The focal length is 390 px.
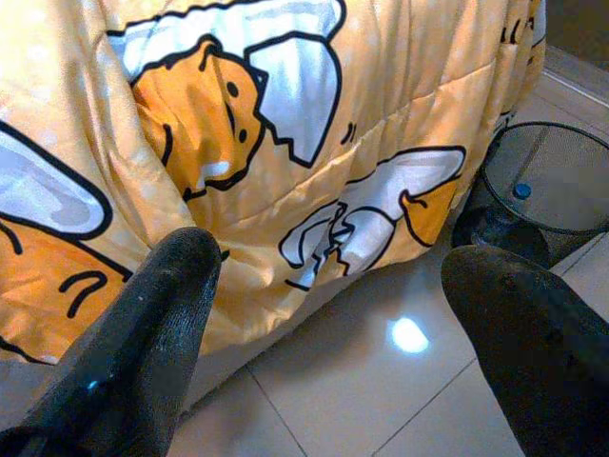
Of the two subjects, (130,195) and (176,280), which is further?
(130,195)

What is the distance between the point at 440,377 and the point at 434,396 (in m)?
0.037

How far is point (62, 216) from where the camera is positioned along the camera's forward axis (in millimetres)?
247

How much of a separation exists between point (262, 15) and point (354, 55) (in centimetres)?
8.7

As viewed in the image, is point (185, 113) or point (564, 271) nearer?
point (185, 113)

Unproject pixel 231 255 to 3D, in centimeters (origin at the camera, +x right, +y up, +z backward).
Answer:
(-7.0, -2.7, -36.2)

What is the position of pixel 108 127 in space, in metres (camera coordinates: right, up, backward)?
(-0.133, 0.067, -0.257)

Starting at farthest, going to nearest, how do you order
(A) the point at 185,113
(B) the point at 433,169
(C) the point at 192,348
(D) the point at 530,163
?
(D) the point at 530,163
(B) the point at 433,169
(A) the point at 185,113
(C) the point at 192,348

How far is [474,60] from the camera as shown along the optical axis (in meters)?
0.433

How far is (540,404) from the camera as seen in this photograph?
0.071 meters

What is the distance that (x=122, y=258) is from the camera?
270 millimetres

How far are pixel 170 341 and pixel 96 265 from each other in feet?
0.756

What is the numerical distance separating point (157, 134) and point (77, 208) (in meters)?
0.078

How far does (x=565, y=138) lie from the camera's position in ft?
2.429

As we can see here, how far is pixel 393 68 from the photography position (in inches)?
14.86

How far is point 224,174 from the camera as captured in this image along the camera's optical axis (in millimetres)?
321

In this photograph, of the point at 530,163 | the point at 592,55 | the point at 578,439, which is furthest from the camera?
the point at 592,55

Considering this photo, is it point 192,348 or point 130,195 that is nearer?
point 192,348

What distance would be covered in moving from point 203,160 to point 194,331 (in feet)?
0.791

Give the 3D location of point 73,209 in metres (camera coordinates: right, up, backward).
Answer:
(-0.150, 0.011, -0.248)

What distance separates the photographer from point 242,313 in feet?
1.350

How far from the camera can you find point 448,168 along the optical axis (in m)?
0.481

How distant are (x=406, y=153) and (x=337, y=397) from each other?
47.1 cm
